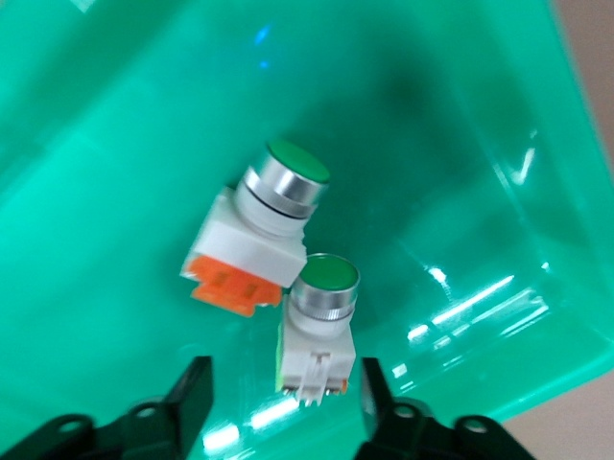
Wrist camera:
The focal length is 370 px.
Find the green tray and give the pixel. Not visible? Then just say 'n/a'.
<115, 125>
